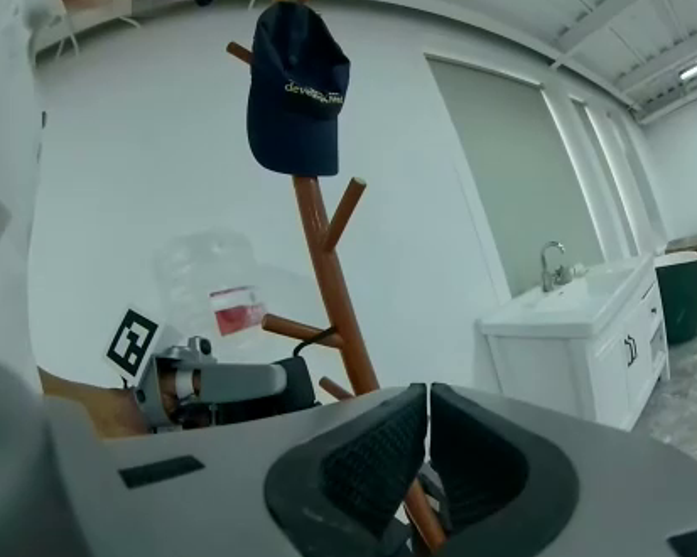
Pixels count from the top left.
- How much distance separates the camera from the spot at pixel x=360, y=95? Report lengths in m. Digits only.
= 1.038
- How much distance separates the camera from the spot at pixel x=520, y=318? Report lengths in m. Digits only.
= 0.844
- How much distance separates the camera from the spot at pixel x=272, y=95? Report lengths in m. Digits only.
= 0.271
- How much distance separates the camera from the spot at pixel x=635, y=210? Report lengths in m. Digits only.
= 1.658
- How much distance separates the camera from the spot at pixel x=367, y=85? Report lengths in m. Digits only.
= 1.054
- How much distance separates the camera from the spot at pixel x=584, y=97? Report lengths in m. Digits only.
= 1.701
